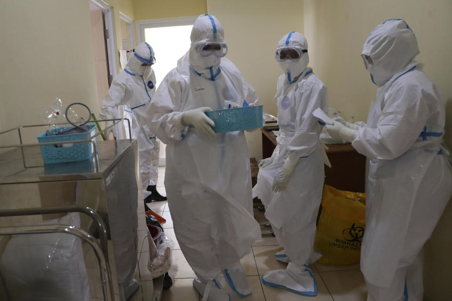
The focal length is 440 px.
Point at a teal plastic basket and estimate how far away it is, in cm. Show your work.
Pixel: (236, 118)
Edges: (207, 116), (262, 116)
Size in the image = 262 - 207 = 55 px
True size ≈ 28.3 cm
Distance = focal length · true size / size in the image = 440 · 28.3 / 55 = 226.4 cm
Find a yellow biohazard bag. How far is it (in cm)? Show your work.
Pixel: (340, 227)
Edges: (336, 265), (344, 191)
Size in the image = √((344 - 336)² + (265 - 191)²) = 74 px
True size ≈ 48.8 cm
Distance = focal length · true size / size in the image = 440 · 48.8 / 74 = 290.2 cm
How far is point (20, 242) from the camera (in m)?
1.77
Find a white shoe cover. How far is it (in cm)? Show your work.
Pixel: (292, 279)
Edges: (262, 276), (315, 282)
Size in the image = √((315 - 262)² + (282 - 276)²) = 53 px
True size ≈ 33.5 cm
Distance = focal length · true size / size in the image = 440 · 33.5 / 53 = 278.1 cm
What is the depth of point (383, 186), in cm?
226.4
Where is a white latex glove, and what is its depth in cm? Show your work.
Pixel: (198, 120)
Edges: (181, 112), (215, 133)
Size in the image = √((215 - 181)² + (133 - 112)²) = 40 px
True size ≈ 20.6 cm
Distance = focal length · true size / size in the image = 440 · 20.6 / 40 = 226.6 cm
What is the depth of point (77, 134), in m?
1.78
